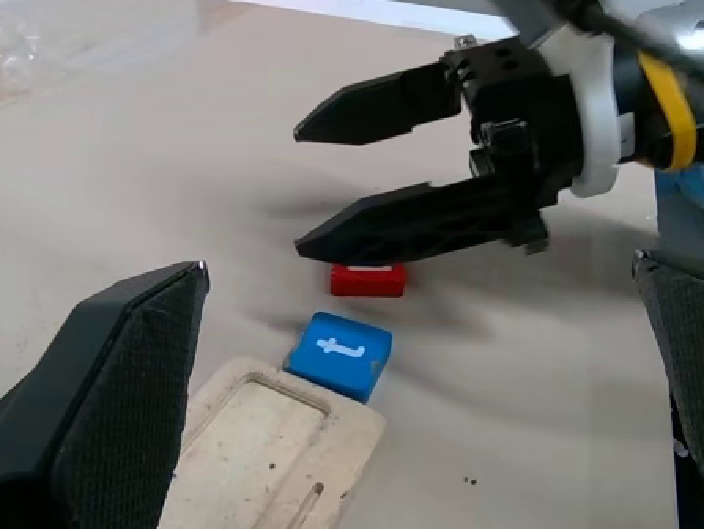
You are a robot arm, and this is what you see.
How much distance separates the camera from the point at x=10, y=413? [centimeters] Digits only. 6.2
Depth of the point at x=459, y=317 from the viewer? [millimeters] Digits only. 241
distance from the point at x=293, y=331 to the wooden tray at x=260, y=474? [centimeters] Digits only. 6.2
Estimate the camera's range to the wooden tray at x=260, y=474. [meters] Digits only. 0.179
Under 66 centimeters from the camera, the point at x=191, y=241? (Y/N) Y
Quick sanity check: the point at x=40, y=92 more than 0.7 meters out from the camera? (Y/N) N
